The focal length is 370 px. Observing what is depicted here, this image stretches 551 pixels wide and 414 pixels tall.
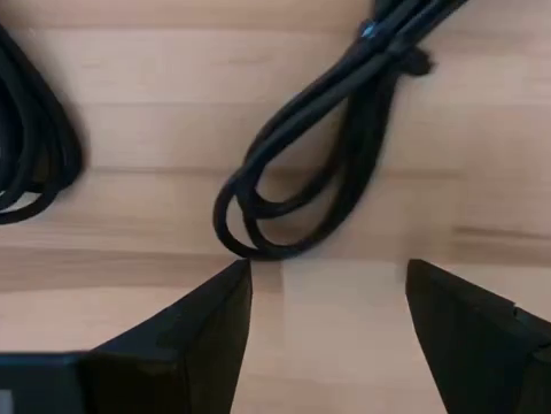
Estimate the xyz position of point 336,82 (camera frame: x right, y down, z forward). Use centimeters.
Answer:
(1.4, -2.9, 8.5)

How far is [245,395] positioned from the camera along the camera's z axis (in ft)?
0.46

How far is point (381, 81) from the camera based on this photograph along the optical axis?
84mm

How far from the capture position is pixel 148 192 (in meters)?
0.11

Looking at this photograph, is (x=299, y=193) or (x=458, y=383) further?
(x=299, y=193)

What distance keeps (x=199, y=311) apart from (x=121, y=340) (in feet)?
0.05

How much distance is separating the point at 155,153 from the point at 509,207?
100 mm

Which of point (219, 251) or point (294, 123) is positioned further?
point (219, 251)

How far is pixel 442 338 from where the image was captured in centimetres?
8.4

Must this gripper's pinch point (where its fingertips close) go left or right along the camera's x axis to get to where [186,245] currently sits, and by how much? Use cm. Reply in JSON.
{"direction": "left", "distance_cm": 4.5}

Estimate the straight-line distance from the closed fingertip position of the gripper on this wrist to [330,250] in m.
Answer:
0.007

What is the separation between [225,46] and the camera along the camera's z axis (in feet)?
0.31

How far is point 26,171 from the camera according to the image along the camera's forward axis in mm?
103

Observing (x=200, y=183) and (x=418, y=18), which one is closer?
(x=418, y=18)

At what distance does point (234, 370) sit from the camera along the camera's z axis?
0.09 m

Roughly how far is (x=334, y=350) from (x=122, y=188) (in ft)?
0.28

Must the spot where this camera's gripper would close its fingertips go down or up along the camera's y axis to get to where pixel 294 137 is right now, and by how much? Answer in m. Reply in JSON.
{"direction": "up", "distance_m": 0.036}

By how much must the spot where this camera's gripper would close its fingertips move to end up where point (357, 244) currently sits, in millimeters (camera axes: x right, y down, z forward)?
(7, -8, 1)

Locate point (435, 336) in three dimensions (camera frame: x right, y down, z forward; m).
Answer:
(0.039, 0.031, 0.087)

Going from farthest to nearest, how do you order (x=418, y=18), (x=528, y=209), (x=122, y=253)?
(x=122, y=253) > (x=528, y=209) > (x=418, y=18)

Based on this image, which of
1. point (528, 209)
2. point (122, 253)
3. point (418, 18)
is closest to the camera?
point (418, 18)

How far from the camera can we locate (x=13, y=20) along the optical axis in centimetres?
10.0

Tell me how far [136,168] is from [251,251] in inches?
1.64

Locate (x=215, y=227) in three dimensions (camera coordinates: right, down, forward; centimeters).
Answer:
(-1.7, 0.6, 10.8)

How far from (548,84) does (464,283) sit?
0.172ft

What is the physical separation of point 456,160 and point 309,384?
93 mm

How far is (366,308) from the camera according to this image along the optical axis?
4.62 inches
